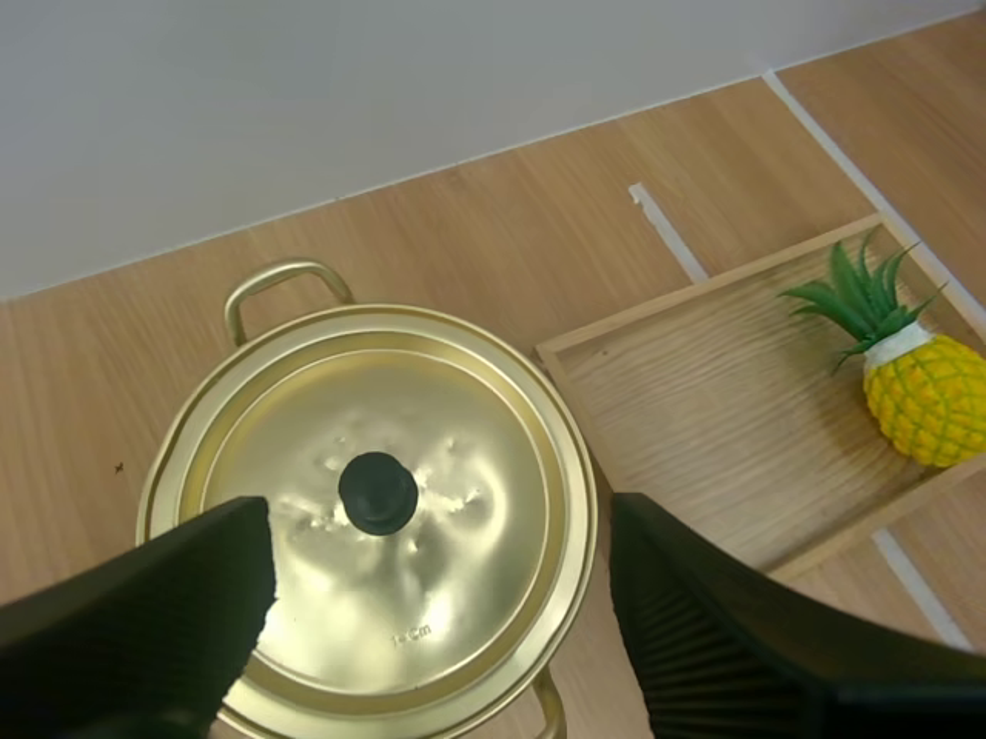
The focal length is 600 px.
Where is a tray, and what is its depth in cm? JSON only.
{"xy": [706, 399], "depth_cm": 33.4}
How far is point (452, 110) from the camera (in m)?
0.351
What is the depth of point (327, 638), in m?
0.210
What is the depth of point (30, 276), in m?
0.315
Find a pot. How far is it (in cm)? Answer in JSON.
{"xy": [416, 461], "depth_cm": 23.4}
